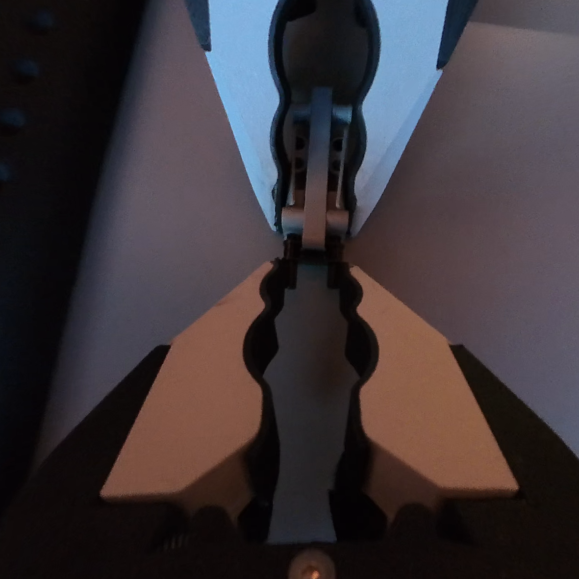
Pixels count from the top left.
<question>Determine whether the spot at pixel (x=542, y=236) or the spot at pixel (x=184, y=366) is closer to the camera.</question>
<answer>Should be the spot at pixel (x=184, y=366).</answer>
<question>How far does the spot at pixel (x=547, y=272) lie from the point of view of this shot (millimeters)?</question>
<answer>154 mm from the camera.</answer>
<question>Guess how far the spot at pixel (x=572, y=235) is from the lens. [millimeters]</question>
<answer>Somewhere near 156 mm.</answer>
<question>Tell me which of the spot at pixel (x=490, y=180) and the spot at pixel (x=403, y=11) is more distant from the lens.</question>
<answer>That's the spot at pixel (x=490, y=180).</answer>
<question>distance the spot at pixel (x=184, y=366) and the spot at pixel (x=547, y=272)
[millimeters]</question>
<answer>Looks like 147 mm.</answer>
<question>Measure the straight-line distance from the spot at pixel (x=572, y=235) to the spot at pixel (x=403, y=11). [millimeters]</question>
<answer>Approximately 111 mm.</answer>
